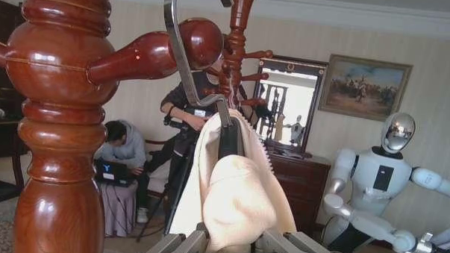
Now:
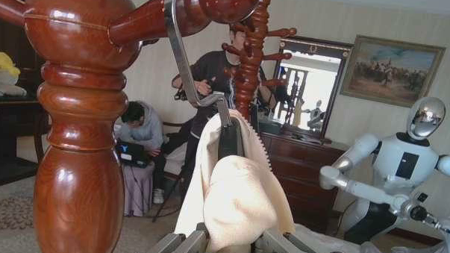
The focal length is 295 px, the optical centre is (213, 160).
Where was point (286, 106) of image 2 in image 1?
[267, 121]
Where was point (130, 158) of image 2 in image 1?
[112, 177]
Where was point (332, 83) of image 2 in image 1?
[310, 99]
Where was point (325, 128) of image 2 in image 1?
[305, 143]
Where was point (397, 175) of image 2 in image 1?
[374, 187]
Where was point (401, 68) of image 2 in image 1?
[374, 84]
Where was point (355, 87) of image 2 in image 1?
[332, 103]
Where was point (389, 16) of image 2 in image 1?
[359, 36]
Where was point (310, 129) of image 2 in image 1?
[291, 144]
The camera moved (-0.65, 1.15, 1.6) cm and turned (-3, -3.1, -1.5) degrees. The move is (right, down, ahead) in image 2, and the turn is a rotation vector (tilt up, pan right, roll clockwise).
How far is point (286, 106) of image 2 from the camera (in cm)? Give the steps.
Same point in image 1: (267, 121)
Lens distortion: small
Corrected for the turn = (267, 121) rotated by (3, 3.1, 1.5) degrees = (285, 106)
Disparity in x = 285 - 286 = -1 px, too small to triangulate
Depth by eye: about 333.3 cm
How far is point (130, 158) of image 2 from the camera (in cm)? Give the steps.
Same point in image 1: (112, 177)
Lens distortion: small
Corrected for the turn = (112, 177) rotated by (3, 3.1, 1.5) degrees = (129, 159)
Disparity in x = 129 - 130 = -1 px, too small to triangulate
Depth by eye: about 261.5 cm
